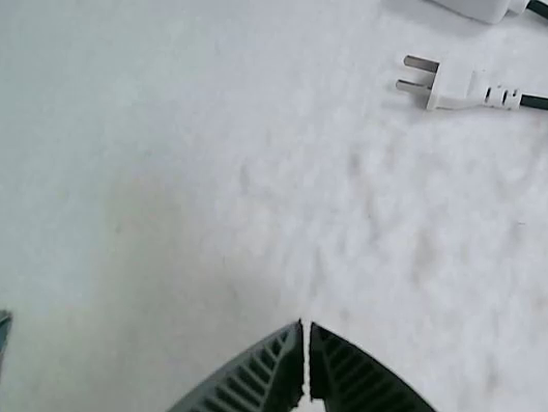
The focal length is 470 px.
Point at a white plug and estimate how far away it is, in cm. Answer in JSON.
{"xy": [458, 87], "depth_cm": 19.6}
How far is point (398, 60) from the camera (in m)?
0.217
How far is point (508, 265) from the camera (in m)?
0.181
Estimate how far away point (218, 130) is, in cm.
22.3
